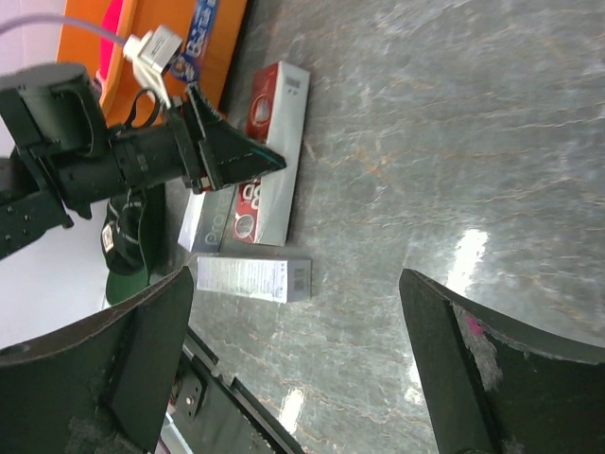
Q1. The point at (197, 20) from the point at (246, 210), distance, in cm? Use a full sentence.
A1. distance from the point at (197, 20) to the point at (246, 210) is roughly 24.0 cm

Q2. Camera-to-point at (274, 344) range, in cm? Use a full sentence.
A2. From the lens, the point at (274, 344) is about 42.8 cm away.

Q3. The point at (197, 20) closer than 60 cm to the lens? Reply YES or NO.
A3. YES

